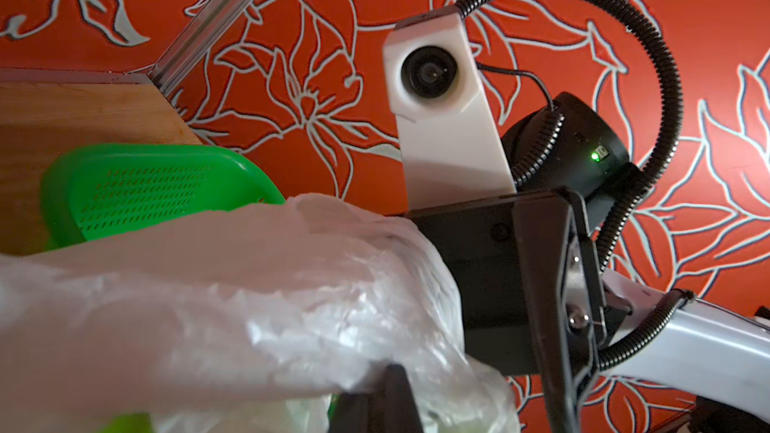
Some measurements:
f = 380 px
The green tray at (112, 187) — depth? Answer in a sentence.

Along the camera's viewing axis, the green tray at (112, 187) is 335 millimetres out.

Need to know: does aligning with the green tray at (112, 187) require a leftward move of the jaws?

yes

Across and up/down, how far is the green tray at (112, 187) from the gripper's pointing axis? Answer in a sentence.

In the gripper's own frame, pointing the fingers straight at the green tray at (112, 187) calls for a shift of 237 millimetres left and 77 millimetres down.

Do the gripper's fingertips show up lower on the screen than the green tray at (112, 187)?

Yes.

